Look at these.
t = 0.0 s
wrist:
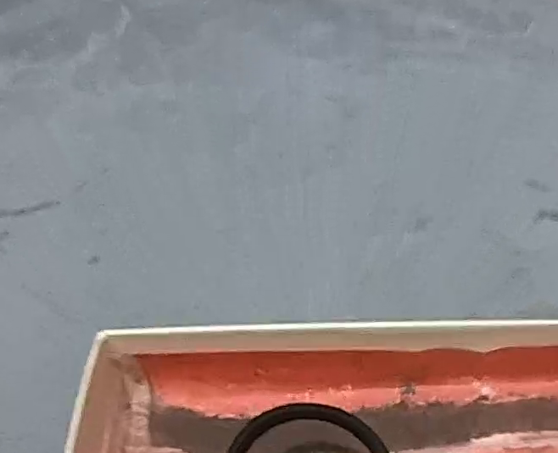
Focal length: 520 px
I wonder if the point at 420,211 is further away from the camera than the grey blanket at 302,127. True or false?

false

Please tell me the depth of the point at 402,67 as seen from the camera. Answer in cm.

37 cm or so.

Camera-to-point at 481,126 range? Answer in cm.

It's roughly 31 cm from the lens.

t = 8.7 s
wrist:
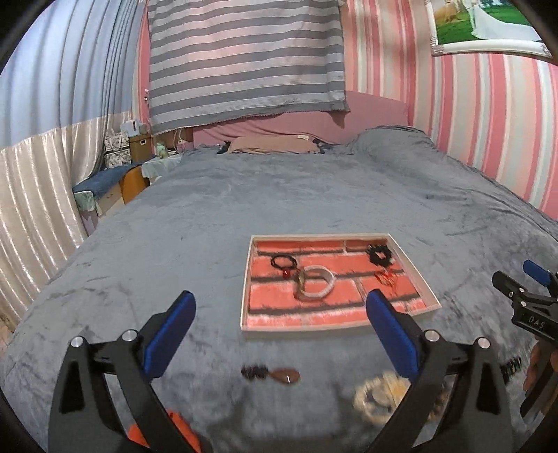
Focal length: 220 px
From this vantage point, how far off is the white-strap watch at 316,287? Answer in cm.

38 cm or so.

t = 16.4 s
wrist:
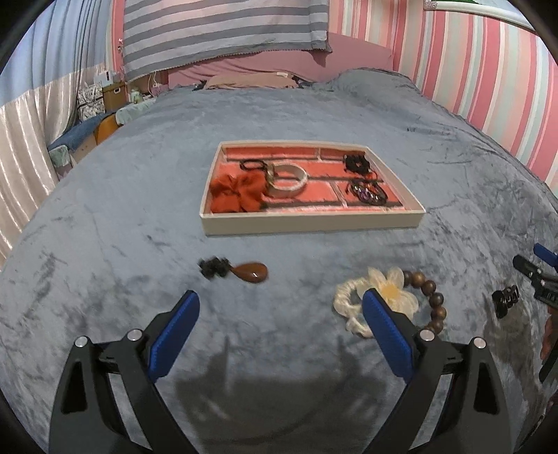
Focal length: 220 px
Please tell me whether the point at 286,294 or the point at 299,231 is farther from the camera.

The farther one is the point at 299,231.

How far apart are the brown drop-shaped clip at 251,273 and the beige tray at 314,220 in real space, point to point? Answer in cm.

I'd say 10 cm.

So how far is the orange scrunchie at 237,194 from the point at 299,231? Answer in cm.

Roughly 9 cm in a straight line.

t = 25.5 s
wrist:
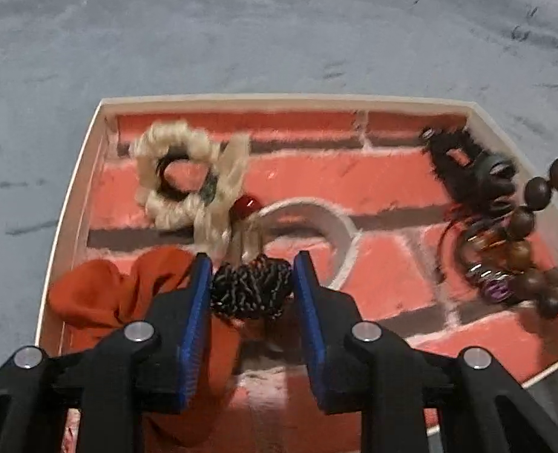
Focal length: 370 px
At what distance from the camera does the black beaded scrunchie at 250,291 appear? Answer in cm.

About 12 cm from the camera.

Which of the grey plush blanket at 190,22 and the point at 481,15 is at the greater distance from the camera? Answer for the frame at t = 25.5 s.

The point at 481,15 is more distant.

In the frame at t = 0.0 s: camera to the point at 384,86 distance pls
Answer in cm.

Depth: 34 cm.

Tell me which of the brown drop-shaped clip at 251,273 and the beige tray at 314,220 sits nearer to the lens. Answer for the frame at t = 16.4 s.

The brown drop-shaped clip is closest.

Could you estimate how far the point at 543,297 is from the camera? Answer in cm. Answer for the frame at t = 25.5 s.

Estimated at 20 cm.

